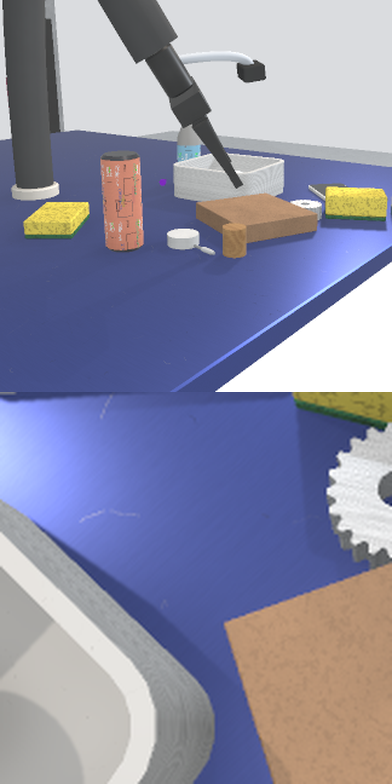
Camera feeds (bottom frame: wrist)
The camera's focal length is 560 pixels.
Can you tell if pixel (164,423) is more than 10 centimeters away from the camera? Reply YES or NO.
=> YES
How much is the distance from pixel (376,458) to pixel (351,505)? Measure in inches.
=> It's about 0.8 inches.
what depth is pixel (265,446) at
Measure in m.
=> Roughly 0.248 meters.
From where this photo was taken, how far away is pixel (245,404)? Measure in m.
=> Somewhere near 0.256 meters.
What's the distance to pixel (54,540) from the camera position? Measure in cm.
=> 26.9 centimeters or so.
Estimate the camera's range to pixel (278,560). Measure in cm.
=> The depth is 23.4 centimeters.
